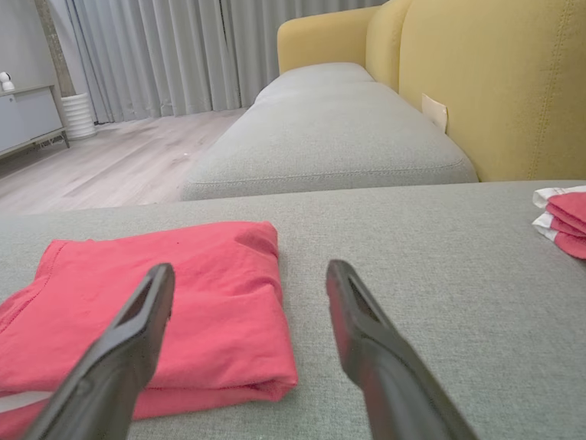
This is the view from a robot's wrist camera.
* **depth to the spot at pixel column 161, row 67:** 3.75 metres.
* **the spot at pixel column 517, row 412 distance from viewpoint:** 0.19 metres.
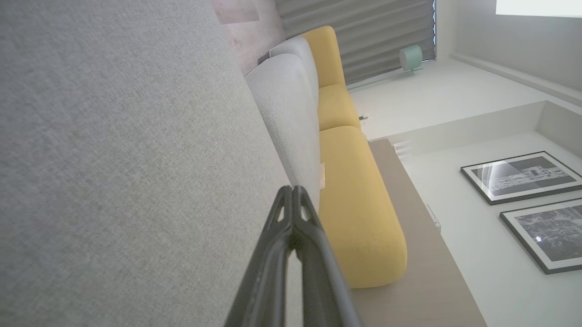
* **depth to the yellow cushion seen at column 359, row 213:** 0.97 metres.
* **the framed prints seen at column 523, row 177 distance from viewpoint:** 1.50 metres.
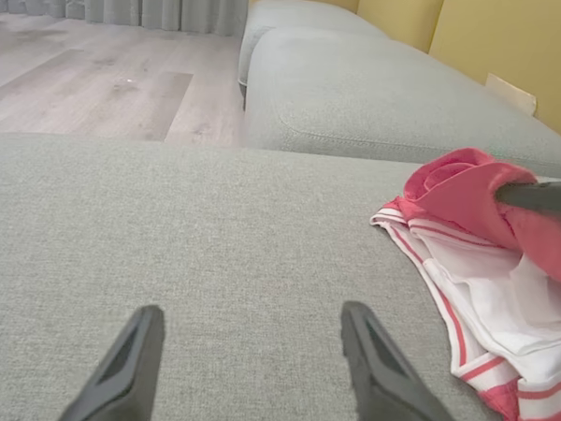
* **depth to the spot at pixel column 150, row 156:** 0.45 metres.
* **the spot at pixel column 294, row 357 distance from viewpoint:** 0.23 metres.
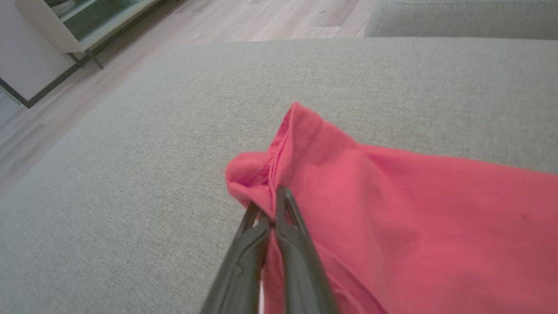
* **depth to the low cabinet seen at column 100, row 6:** 1.67 metres.
* **the spot at pixel column 8, row 264 distance from viewpoint:** 0.23 metres.
